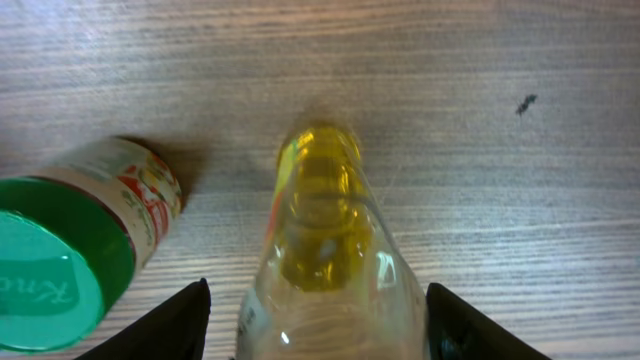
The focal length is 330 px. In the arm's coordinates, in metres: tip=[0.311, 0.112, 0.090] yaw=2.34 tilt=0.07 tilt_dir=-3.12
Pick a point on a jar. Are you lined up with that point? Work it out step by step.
Jar: at (90, 209)
Spot straight below the gripper: (309, 174)
Error right in the image ≈ -0.084 m
Error up in the image ≈ 0.011 m, after correcting for the viewing angle (in raw pixels, the point is below the landing spot)
Image right, in the arm's axes = (cos(yaw), sin(yaw)) = (cos(2.34), sin(2.34)) = (-0.696, 0.718)
Image up, in the arm's axes = (-sin(yaw), cos(yaw)) = (-0.718, -0.696)
Move = error right * image right + error up * image up = -0.084 * (-0.696, 0.718) + 0.011 * (-0.718, -0.696) = (0.051, -0.068) m
New position = tip + move = (0.311, 0.112) + (0.051, -0.068) = (0.362, 0.044) m
Distance to move = sqrt(0.051^2 + (-0.068)^2) = 0.085 m
Lined up (within 0.02 m)? 0.085 >= 0.02, so no
